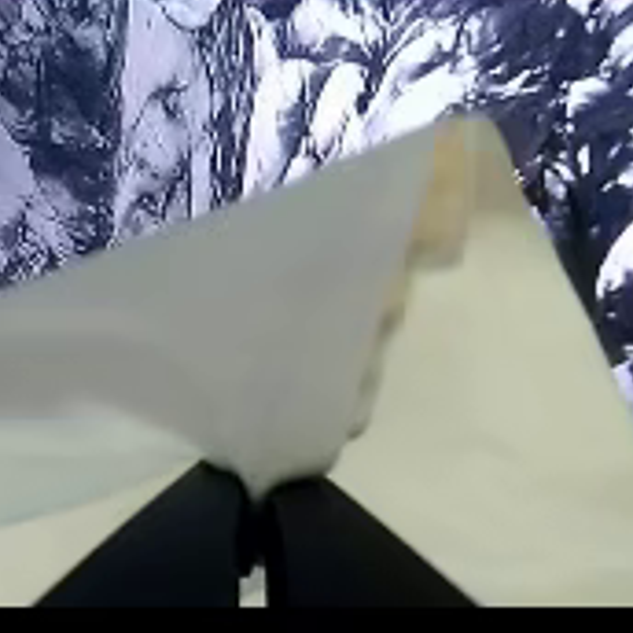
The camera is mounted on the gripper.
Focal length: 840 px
What's the length of the vector from the surface at x=609, y=513 to the surface at x=568, y=156? Roughly is fine. Reply in plain English.
=> Straight line: 113 millimetres.
Now find how far the surface at x=182, y=46 is from the surface at x=564, y=553. Roughly is fine. Reply in plain English.
=> Approximately 219 millimetres.
Is the camera more than 200 millimetres away from the surface at x=579, y=281? Answer yes or no.
=> yes
i need the depth for the surface at x=564, y=553
Roughly is fine. Reply in plain English.
=> Depth: 284 millimetres.
Given the surface at x=233, y=90 and the surface at x=568, y=156, return the one farther from the camera. Reply in plain English.
=> Probably the surface at x=233, y=90.
